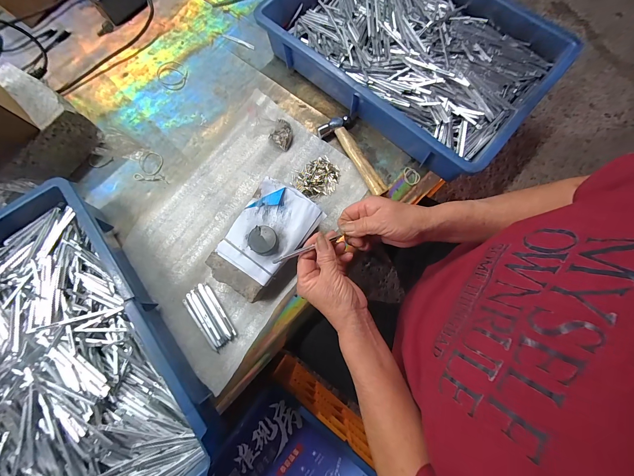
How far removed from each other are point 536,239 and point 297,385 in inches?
26.30

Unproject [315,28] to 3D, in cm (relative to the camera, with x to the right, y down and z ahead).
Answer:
(-0.3, -36.6, 47.3)

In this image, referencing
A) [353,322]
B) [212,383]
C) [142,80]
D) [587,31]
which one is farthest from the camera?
[587,31]

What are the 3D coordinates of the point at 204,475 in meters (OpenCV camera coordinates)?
(-0.119, 0.252, 0.286)

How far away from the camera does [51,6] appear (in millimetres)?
511

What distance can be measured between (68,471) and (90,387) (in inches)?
3.45

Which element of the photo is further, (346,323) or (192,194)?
(192,194)

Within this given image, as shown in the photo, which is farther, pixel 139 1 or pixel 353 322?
pixel 139 1

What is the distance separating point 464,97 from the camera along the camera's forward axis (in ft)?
1.370

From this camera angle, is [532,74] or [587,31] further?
[587,31]

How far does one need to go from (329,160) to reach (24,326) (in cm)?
47.7

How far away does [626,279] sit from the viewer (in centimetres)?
16.7

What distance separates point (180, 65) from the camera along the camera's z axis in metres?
0.500

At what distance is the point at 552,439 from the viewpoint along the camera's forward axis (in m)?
0.154

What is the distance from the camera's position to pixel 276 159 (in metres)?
0.456

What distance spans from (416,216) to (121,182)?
1.514 ft

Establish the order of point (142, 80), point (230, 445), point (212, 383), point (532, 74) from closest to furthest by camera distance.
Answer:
1. point (212, 383)
2. point (532, 74)
3. point (142, 80)
4. point (230, 445)

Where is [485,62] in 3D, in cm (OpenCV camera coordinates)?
(26.2, -27.2, 42.0)

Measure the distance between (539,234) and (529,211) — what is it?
0.078 metres

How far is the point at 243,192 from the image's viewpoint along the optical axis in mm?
436

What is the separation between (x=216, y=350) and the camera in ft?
1.254

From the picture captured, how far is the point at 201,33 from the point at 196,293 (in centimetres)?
48.8

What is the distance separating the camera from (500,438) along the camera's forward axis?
0.176 m
